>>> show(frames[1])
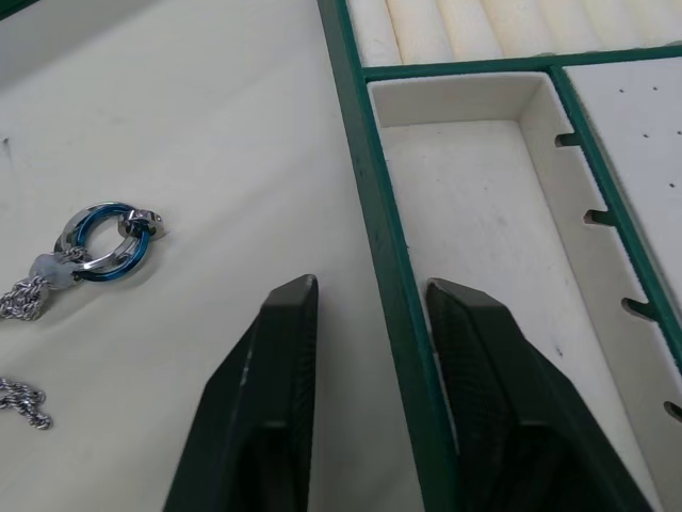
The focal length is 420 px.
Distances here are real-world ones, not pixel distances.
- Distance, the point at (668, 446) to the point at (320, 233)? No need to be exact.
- About 9 cm, straight-line.
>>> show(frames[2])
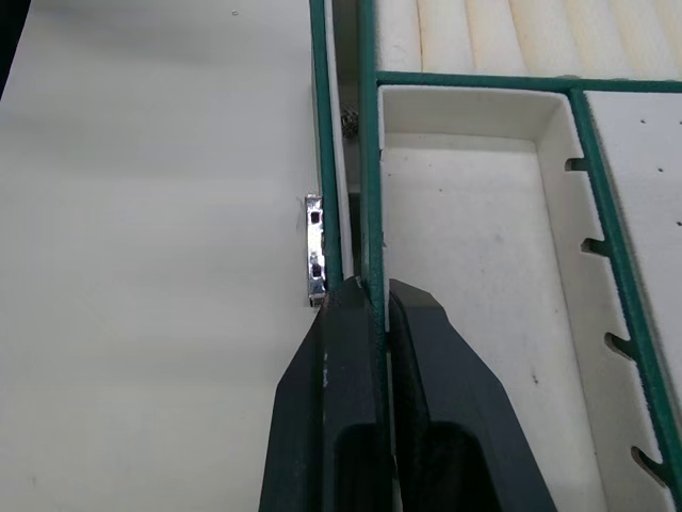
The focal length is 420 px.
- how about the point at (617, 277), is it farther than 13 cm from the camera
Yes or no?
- no
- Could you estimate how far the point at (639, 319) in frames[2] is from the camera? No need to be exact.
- The point at (639, 319) in frames[2] sits about 9 cm away.
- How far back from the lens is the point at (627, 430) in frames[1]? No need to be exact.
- It's roughly 10 cm from the lens.
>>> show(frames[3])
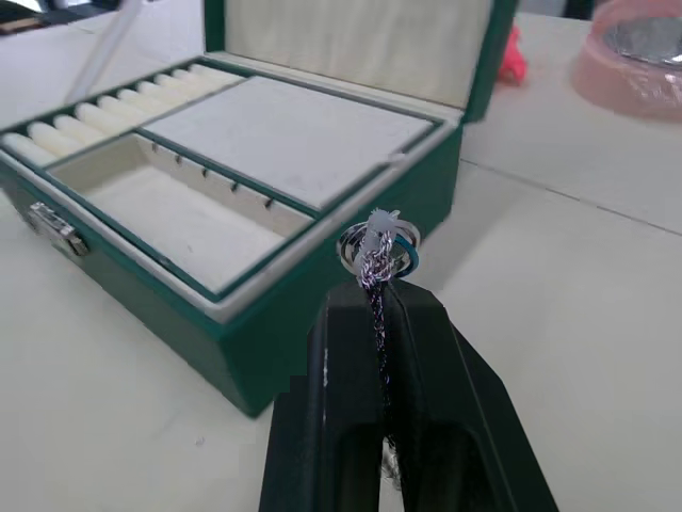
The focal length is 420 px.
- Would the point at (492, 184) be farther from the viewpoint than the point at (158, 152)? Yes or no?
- yes
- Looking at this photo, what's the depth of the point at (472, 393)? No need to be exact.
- It's about 6 cm away.
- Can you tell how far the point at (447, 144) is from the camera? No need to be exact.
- About 22 cm.
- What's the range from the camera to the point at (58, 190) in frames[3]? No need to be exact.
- 19 cm, roughly.
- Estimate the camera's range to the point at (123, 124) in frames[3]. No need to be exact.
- I'd say 25 cm.
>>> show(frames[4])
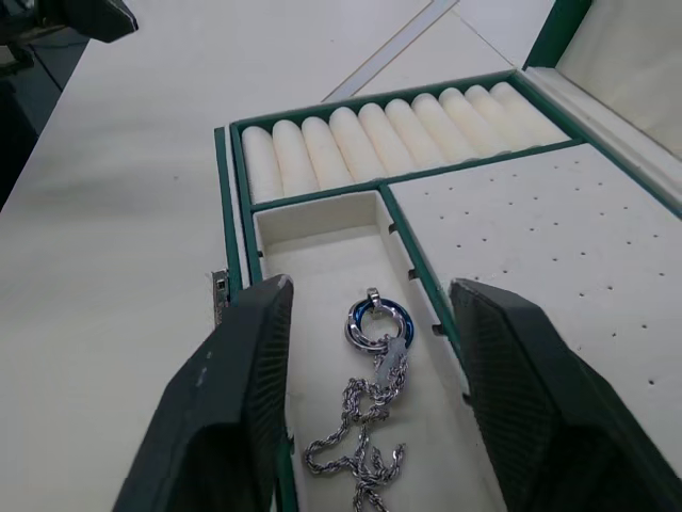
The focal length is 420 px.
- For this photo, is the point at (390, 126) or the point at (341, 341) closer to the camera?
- The point at (341, 341) is closer to the camera.
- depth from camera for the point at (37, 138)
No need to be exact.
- Maybe 33 cm.
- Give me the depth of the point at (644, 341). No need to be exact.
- About 12 cm.
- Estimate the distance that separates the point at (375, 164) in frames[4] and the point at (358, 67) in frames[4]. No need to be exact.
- That's roughly 23 cm.
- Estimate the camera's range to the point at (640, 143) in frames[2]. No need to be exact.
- The depth is 11 cm.
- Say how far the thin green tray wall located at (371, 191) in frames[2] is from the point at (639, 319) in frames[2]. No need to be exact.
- Around 7 cm, point to point.
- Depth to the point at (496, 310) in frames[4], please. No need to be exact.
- Around 8 cm.
